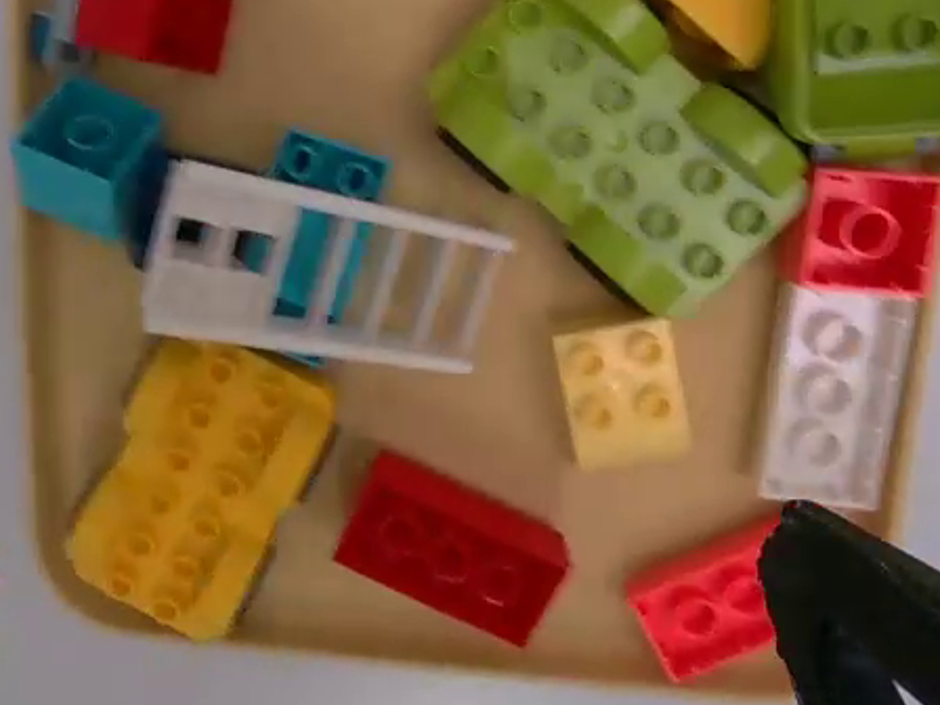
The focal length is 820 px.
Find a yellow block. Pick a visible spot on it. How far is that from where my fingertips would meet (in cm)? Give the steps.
Where the fingertips would meet: at (366, 544), depth ≈ 9.5 cm
Yellow block: at (617, 370), depth ≈ 23.5 cm
Forward = object depth - fingertip depth = 23.5 - 9.5 = 14.0 cm
Right of the fingertips ≈ 7.3 cm
Down from the fingertips ≈ 0.1 cm
Distance = √(forward² + right² + down²) = √(14.0² + 7.3² + 0.1²) = 15.8 cm
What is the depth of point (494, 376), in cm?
25.9
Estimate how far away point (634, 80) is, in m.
0.219
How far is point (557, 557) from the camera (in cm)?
24.5
